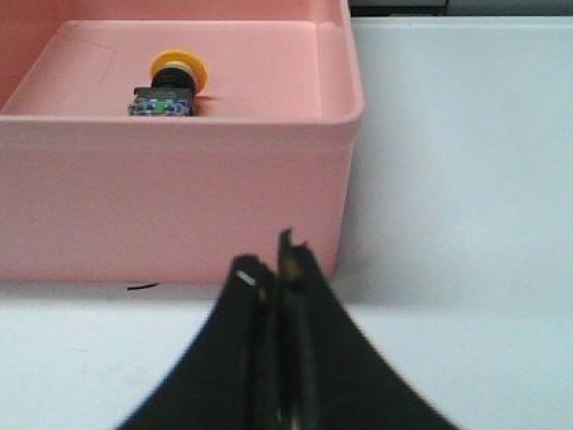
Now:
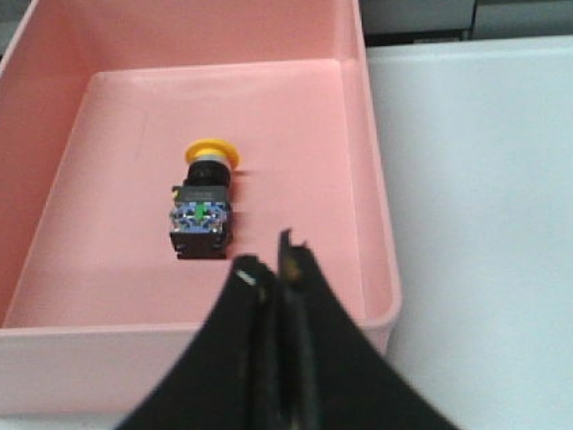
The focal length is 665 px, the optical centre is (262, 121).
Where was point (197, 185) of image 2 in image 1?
[160, 87]
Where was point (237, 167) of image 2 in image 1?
[204, 90]
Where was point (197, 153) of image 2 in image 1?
[162, 65]
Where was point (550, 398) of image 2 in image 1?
[522, 286]
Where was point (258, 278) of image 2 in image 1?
on the gripper
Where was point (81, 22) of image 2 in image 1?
out of view
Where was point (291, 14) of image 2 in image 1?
out of view
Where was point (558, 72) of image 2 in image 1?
[531, 38]
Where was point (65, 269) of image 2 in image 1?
hidden
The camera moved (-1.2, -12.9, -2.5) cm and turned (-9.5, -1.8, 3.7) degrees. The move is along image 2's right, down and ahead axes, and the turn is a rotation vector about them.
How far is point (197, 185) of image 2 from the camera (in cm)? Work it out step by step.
Match in image 1: (160, 87)
Lens distortion: small
With the camera's turn undone = (160, 87) rotated by (9.5, 1.8, -3.7) degrees = (174, -19)
Parallax in y = -19 - 185 = -204 px
Pixels from centre = -19 - 121 = -140 px
Depth = (focal length * move down - pixels from centre * move ahead) / parallax = (665 * (-12.9) - (-140) * (-2.5)) / (-204) = (-8578.5 - 350) / (-204) = -8928.5 / (-204) = 43.8 cm
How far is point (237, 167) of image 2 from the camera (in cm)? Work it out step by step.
Match in image 1: (204, 90)
Lens distortion: small
With the camera's turn undone = (204, 90) rotated by (9.5, 1.8, -3.7) degrees = (218, -19)
Parallax in y = -19 - 167 = -186 px
Pixels from centre = -19 - 121 = -140 px
Depth = (focal length * move down - pixels from centre * move ahead) / parallax = (665 * (-12.9) - (-140) * (-2.5)) / (-186) = (-8578.5 - 350) / (-186) = -8928.5 / (-186) = 48.0 cm
